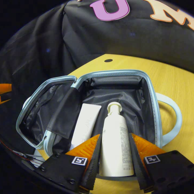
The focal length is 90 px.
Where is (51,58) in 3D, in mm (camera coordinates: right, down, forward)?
(-530, -461, 774)

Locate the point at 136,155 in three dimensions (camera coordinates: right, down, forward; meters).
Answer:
(0.041, 0.076, 0.070)

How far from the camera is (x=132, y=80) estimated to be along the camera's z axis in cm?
26.2

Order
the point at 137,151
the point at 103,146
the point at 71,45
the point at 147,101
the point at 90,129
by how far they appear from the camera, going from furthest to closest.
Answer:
1. the point at 71,45
2. the point at 90,129
3. the point at 147,101
4. the point at 103,146
5. the point at 137,151

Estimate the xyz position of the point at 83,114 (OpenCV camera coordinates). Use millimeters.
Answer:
(-43, 61, 264)

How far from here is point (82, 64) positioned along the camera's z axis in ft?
2.75

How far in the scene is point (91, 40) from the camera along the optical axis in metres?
0.59

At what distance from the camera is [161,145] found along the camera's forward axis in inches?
3.66

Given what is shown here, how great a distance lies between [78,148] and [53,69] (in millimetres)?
1055

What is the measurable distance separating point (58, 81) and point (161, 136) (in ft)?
1.33

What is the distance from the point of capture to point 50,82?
36.4cm

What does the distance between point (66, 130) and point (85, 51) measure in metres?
0.78

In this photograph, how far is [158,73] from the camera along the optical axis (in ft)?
1.09

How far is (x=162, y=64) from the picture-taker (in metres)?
0.38

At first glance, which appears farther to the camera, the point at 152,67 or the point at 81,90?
the point at 152,67

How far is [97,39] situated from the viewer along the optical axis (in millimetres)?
544

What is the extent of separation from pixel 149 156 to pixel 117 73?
272 millimetres

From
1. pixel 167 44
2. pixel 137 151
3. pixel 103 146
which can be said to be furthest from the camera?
pixel 167 44

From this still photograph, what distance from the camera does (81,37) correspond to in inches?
22.75

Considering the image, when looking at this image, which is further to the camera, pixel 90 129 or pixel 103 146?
pixel 90 129

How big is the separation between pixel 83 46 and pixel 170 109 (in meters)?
0.82

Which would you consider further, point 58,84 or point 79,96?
point 58,84

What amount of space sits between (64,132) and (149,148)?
199 mm
